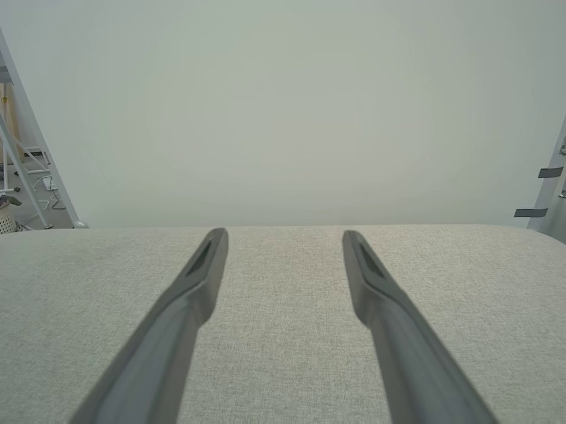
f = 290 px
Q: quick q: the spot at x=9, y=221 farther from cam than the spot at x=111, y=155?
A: yes
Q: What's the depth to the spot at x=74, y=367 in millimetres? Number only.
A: 259
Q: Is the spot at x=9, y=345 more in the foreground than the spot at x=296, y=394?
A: no
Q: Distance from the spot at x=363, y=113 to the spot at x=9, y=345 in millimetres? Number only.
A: 642
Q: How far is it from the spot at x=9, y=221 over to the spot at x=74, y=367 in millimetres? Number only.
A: 1547
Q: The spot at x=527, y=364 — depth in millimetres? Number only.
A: 242
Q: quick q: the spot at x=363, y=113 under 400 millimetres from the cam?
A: no
